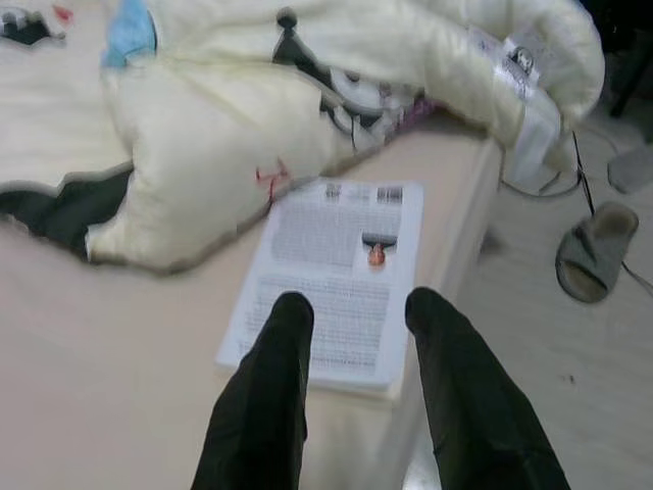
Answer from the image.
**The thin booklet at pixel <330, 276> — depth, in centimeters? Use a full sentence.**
From where the picture was taken, the thin booklet at pixel <330, 276> is about 34.9 centimeters away.

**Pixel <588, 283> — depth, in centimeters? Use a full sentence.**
From where the picture was taken, pixel <588, 283> is about 83.6 centimeters away.

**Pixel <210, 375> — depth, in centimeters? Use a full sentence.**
From where the picture was taken, pixel <210, 375> is about 31.6 centimeters away.

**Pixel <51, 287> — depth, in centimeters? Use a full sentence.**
From where the picture was taken, pixel <51, 287> is about 36.4 centimeters away.

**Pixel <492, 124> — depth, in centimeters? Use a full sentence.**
From where the picture was taken, pixel <492, 124> is about 45.2 centimeters away.

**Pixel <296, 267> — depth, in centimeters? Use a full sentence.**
From where the picture was taken, pixel <296, 267> is about 35.7 centimeters away.

